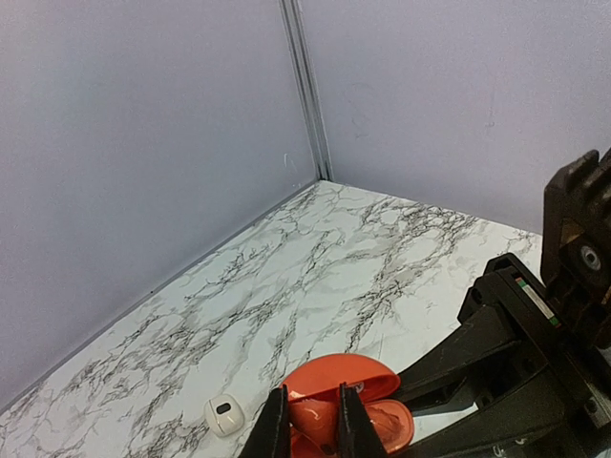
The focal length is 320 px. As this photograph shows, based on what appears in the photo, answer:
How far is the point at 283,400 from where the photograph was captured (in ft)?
0.28

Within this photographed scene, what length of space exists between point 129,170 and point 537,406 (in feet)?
2.08

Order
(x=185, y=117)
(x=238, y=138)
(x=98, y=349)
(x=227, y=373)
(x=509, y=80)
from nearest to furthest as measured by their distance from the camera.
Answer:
(x=227, y=373)
(x=509, y=80)
(x=98, y=349)
(x=185, y=117)
(x=238, y=138)

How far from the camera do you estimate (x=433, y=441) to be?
9.0 centimetres

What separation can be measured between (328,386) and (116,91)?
1.945 ft

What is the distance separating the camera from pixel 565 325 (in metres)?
0.10

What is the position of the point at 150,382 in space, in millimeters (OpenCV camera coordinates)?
(-243, 221, 412)

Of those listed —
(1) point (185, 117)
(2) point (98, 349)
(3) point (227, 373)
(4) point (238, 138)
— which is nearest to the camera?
(3) point (227, 373)

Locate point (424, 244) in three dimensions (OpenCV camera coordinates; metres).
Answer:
(0.201, 0.016, 0.551)

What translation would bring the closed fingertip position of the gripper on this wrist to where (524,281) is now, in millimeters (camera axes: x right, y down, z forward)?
(93, -33, 28)

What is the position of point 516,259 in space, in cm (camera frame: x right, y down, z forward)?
(9.7, 1.1, 13.2)

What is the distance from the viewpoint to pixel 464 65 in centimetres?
49.0

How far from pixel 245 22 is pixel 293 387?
2.406 feet

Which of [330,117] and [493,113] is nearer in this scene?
[493,113]

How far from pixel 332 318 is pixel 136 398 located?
0.32 meters

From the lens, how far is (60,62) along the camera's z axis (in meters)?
0.37

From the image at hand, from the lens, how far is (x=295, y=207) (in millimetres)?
754

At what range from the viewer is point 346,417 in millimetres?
75

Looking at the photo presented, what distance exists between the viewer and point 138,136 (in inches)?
20.48

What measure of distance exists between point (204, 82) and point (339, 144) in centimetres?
38.0

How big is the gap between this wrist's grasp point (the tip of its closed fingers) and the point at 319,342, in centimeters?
34.8

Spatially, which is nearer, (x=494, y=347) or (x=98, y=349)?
(x=494, y=347)

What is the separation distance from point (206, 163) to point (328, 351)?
1.485ft

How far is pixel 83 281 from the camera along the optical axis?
0.50 m

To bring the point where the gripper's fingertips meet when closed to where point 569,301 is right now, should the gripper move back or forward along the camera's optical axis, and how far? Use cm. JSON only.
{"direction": "back", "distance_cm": 2.1}

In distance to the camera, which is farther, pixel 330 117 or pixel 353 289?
pixel 330 117

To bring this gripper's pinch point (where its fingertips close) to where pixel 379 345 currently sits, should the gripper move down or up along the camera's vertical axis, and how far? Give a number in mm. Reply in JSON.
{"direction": "down", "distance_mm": 92}
